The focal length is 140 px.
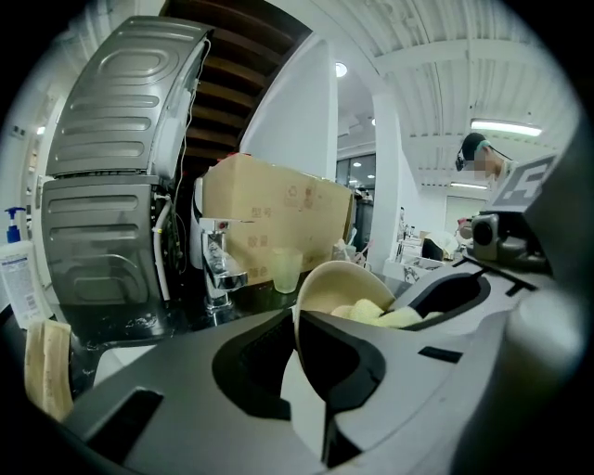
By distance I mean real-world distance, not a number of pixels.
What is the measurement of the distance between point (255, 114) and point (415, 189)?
479.7 cm

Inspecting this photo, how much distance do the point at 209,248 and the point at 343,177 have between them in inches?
212.71

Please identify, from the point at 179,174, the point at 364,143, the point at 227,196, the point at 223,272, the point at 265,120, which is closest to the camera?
the point at 223,272

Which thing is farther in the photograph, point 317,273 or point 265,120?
point 265,120

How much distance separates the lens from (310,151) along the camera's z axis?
834 mm

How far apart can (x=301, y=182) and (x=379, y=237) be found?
124.5 cm

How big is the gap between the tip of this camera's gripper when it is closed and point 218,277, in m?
0.099

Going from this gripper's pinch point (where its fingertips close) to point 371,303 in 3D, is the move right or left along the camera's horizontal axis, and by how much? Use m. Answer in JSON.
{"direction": "right", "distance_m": 0.062}

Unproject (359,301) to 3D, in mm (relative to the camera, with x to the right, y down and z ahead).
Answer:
(59, 61, 118)

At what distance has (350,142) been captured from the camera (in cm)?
395.2

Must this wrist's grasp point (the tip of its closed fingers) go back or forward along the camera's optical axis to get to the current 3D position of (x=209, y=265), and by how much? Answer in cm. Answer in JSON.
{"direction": "forward", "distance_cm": 5.5}

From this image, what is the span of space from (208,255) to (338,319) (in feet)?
0.684

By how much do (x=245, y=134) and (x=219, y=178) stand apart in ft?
5.654

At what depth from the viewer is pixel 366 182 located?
13.814ft

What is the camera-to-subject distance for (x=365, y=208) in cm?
156.5

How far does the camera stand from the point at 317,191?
1.482ft

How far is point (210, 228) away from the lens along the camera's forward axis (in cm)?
21.4

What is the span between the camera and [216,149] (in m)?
1.521

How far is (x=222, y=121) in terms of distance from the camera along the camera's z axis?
3.836ft

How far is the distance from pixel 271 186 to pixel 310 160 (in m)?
0.645

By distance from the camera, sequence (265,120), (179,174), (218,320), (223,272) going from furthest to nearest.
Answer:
(265,120)
(179,174)
(218,320)
(223,272)

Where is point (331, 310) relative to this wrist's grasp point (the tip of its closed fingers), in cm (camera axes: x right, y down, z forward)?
(3.0, 2.5, 2.9)

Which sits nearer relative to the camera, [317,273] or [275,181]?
[317,273]

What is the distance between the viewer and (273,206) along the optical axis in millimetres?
357

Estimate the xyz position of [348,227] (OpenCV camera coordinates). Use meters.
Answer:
(0.246, -0.046, 0.644)

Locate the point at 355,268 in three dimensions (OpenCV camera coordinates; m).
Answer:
(0.059, 0.032, 0.135)

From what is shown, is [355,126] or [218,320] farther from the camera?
[355,126]
